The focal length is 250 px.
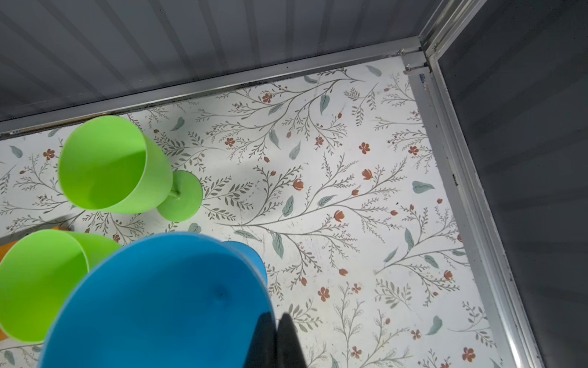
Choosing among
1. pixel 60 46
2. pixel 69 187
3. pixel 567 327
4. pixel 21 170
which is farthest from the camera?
pixel 21 170

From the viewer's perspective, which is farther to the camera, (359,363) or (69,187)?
(359,363)

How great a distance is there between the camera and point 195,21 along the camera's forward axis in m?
0.329

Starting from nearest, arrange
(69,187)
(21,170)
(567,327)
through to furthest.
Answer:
(69,187) → (567,327) → (21,170)

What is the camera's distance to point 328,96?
1.356 ft

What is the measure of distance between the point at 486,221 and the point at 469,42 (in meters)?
0.266

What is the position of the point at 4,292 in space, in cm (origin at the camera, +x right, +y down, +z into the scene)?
(-24.7, 8.7, 19.2)

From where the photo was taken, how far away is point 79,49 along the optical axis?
32.3 cm

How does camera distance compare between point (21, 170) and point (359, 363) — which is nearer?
point (359, 363)

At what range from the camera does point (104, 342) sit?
9.4cm

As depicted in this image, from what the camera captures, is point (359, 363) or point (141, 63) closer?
point (359, 363)

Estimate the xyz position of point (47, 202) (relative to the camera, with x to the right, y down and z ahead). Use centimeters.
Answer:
(-39.2, 2.7, 36.3)

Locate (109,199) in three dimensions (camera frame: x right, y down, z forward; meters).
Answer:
(-0.195, 0.016, 0.247)

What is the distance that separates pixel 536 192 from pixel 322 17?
14.55 inches

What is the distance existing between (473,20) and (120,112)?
581 mm

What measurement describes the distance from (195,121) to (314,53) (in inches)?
9.31

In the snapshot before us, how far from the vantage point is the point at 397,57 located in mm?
431

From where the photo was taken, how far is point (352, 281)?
1.165ft

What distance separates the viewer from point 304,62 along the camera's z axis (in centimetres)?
43.9

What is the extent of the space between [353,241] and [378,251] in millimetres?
38

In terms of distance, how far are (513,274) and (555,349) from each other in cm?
9.2

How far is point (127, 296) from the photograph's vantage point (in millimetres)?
102

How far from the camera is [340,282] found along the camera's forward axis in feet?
1.164
